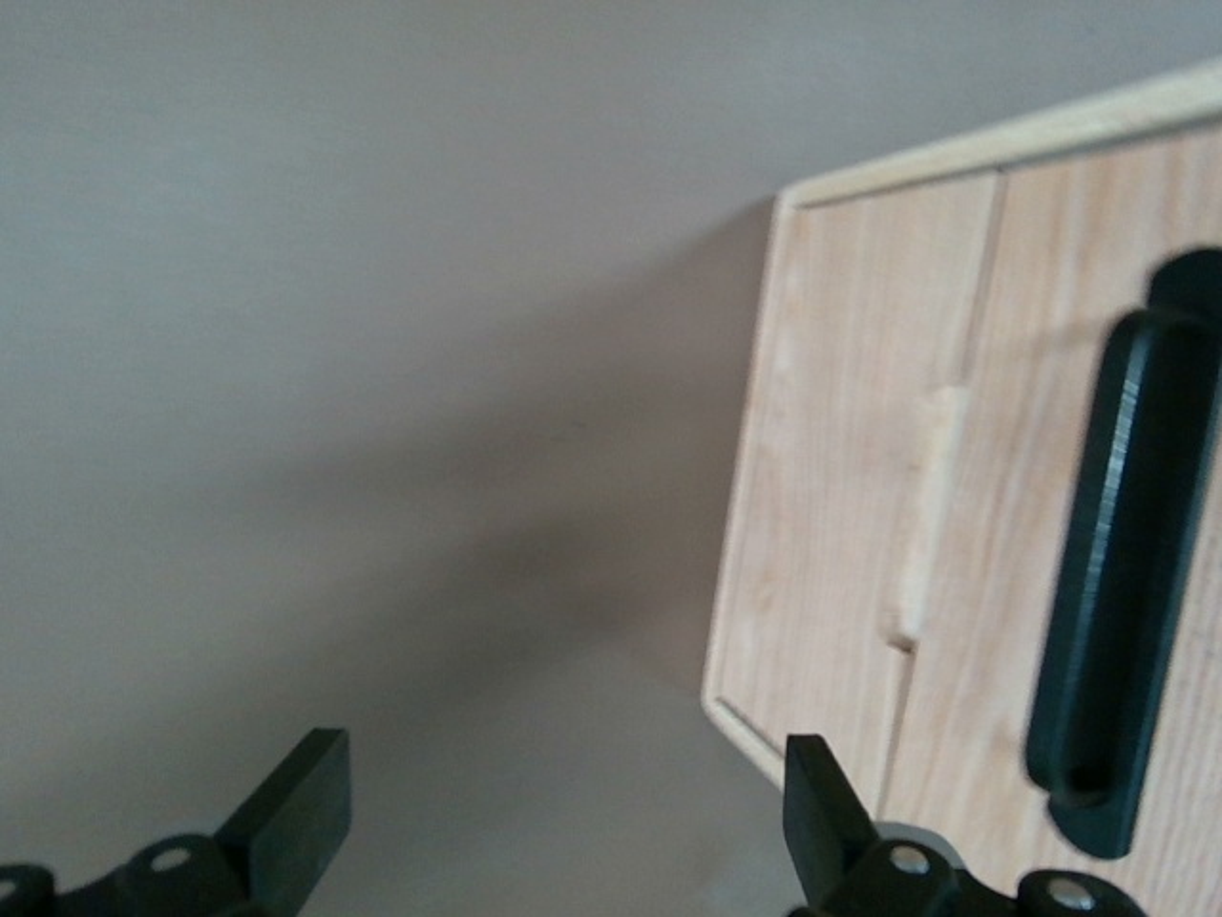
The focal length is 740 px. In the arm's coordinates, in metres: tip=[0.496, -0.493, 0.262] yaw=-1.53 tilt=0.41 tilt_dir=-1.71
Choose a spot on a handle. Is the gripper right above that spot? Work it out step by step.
Handle: at (1142, 469)
Going straight down, the gripper lands at: (400, 465)
Offset right in the image ≈ 0.194 m
Offset up in the image ≈ 0.032 m
Image right, in the arm's axes = (cos(yaw), sin(yaw)) = (cos(-1.53), sin(-1.53)) = (0.041, -0.999)
Image up, in the arm's axes = (-sin(yaw), cos(yaw)) = (0.999, 0.041)
Move = offset right × image right + offset up × image up = 0.194 × (0.041, -0.999) + 0.032 × (0.999, 0.041) = (0.040, -0.192) m
Goal = tip + move = (0.496, -0.493) + (0.040, -0.192) = (0.536, -0.685) m
Distance to move = √(0.040² + (-0.192)²) = 0.196 m
Lined up (within 0.02 m)? 0.196 ≥ 0.02, so no
